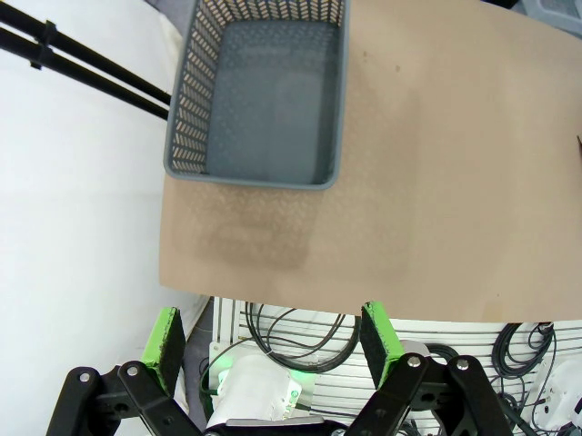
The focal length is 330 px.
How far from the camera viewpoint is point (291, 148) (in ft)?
1.657

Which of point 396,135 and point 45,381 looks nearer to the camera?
point 396,135

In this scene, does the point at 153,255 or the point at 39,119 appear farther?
the point at 153,255

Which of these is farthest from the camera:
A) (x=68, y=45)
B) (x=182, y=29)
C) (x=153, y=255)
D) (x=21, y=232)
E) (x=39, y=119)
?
(x=182, y=29)

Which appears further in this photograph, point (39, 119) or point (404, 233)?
point (39, 119)

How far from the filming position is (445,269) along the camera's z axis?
492 mm

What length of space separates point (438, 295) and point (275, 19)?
1.774 feet

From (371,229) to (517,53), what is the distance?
0.443m

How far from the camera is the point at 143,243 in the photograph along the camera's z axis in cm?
91.7

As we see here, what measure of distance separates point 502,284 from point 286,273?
1.231 ft

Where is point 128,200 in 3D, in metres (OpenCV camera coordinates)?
(-0.457, -0.057, 0.852)

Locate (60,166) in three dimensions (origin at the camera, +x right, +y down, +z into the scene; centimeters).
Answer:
(-50.9, -11.9, 59.6)

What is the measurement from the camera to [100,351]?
74.4 cm

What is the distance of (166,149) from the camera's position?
39.9cm

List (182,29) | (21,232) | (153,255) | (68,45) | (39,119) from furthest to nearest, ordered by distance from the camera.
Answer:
(182,29) > (153,255) > (39,119) > (21,232) > (68,45)

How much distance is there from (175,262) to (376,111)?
1.367 ft

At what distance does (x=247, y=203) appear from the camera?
1.712ft

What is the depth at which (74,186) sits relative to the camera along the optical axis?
2.116 ft

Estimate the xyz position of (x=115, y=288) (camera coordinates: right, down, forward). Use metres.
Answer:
(-0.470, 0.182, 0.787)

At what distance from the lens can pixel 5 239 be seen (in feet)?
1.443

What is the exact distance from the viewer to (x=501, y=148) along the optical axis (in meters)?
0.469

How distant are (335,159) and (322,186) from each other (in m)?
0.036

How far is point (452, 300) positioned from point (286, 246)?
0.955ft
